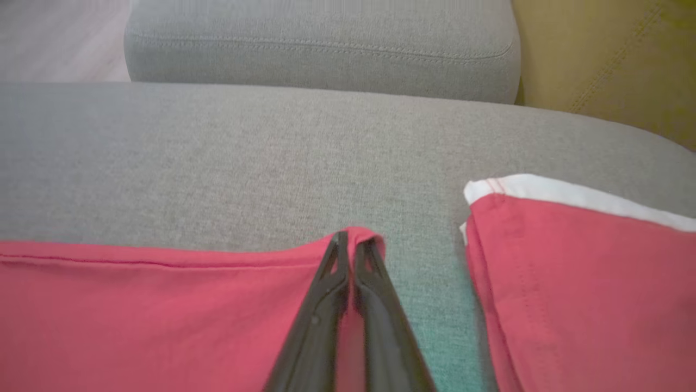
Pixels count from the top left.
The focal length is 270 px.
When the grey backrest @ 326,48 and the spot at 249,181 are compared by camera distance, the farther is the grey backrest @ 326,48.
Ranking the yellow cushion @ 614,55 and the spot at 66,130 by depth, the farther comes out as the yellow cushion @ 614,55.
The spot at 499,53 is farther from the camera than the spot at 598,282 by 0.21 m.
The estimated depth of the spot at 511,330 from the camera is 0.10 m.
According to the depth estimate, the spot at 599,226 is 0.11 m from the camera.
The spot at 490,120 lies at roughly 0.21 m from the camera.
